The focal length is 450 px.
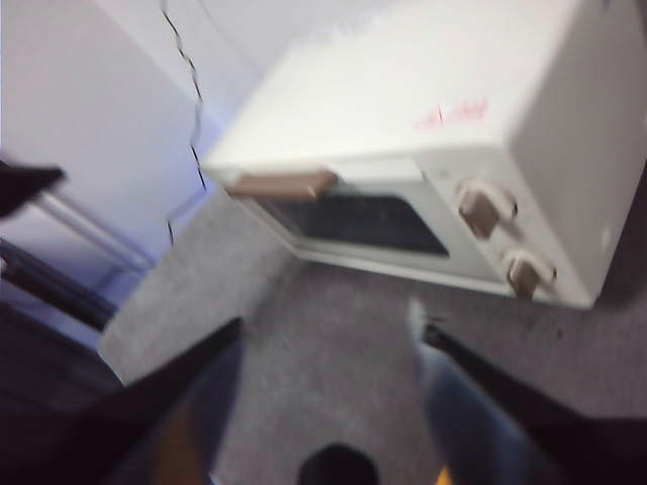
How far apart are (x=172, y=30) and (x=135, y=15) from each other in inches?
3.89

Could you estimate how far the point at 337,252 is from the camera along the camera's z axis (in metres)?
0.52

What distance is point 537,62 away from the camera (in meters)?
0.26

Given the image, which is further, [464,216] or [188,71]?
[188,71]

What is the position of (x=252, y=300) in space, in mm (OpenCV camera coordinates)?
(-113, 85, 646)

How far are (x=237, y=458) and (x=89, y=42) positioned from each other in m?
1.01

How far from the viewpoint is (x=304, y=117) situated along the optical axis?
40.1cm

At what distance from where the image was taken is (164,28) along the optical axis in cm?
104.0

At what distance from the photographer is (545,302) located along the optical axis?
15.12 inches

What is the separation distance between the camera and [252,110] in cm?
50.4

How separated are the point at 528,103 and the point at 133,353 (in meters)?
0.72

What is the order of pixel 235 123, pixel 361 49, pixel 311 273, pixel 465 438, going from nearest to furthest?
pixel 465 438
pixel 361 49
pixel 235 123
pixel 311 273

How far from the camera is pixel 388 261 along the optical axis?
460 mm

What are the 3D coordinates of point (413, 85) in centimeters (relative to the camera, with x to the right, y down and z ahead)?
(5.8, -10.9, 32.0)

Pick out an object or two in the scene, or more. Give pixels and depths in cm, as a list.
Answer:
- oven (405, 101): 31.4 cm

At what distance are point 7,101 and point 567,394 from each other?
122.6cm

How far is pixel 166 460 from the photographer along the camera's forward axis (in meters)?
0.08

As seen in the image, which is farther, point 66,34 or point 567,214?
point 66,34
